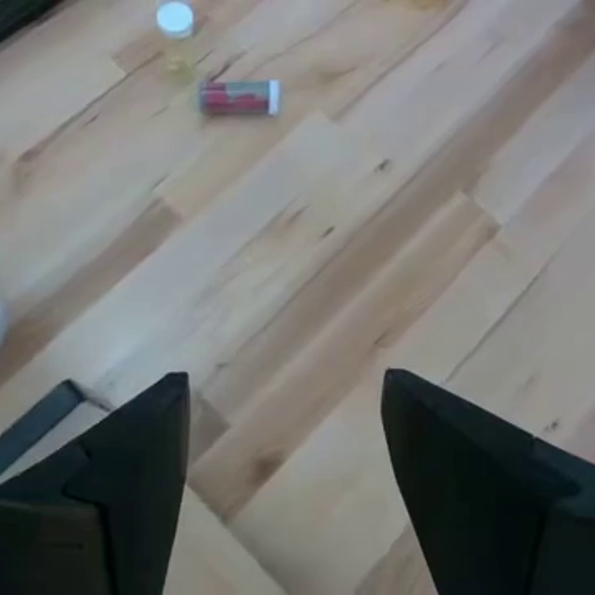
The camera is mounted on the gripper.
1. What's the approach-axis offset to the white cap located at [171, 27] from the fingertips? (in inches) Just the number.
13.2
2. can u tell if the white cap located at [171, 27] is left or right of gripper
left
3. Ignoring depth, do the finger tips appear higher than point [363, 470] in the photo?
yes
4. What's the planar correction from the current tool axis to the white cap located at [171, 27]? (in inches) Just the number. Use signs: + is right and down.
-2.3, -4.4
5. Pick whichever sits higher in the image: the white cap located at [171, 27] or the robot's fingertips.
the white cap located at [171, 27]
